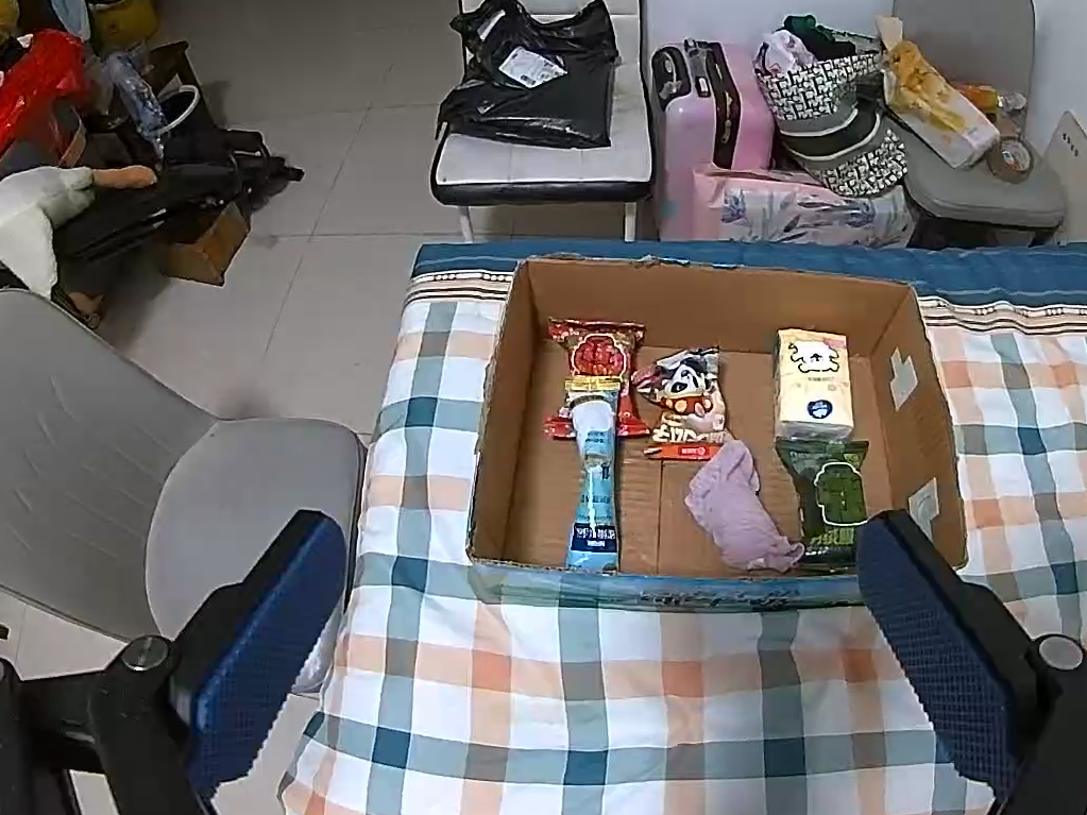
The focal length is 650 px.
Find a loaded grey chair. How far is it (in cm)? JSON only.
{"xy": [972, 24], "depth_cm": 123.1}
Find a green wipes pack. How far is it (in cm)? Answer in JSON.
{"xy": [828, 498], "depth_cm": 47.4}
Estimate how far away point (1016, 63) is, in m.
1.264
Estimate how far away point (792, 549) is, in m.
0.446
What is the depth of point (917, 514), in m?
0.470
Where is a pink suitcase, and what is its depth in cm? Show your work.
Position in the image: (716, 116)
Opposite edges: (659, 141), (773, 135)
Span in pixels = sqrt((773 - 659)**2 + (141 - 135)**2) = 114 px
Actual span ~ 24.2 cm
Distance = focal length * actual span / span in pixels = 650 * 24.2 / 114 = 138.0 cm
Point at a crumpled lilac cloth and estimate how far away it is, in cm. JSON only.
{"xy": [737, 520], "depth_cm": 48.4}
